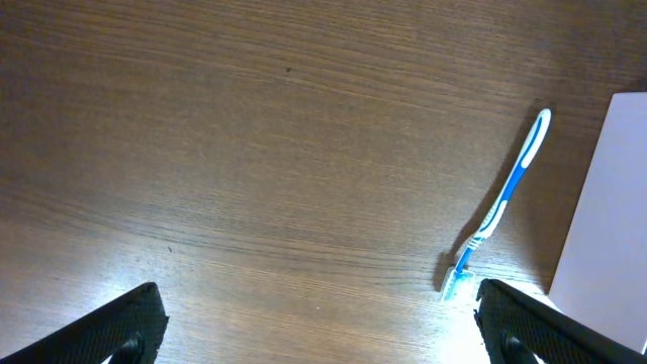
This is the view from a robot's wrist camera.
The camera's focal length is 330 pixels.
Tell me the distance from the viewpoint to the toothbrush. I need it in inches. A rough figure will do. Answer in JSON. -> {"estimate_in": 12}
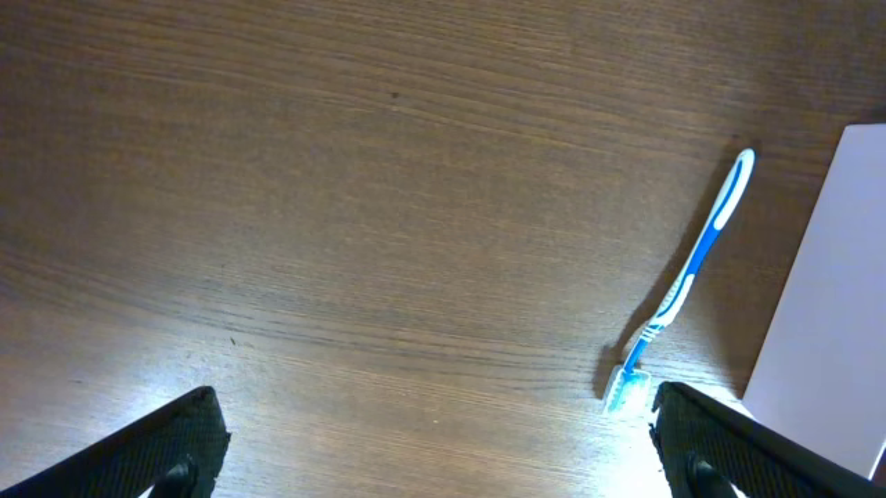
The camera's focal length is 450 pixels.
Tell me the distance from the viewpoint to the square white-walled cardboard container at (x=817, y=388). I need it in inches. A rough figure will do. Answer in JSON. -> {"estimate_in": 9}
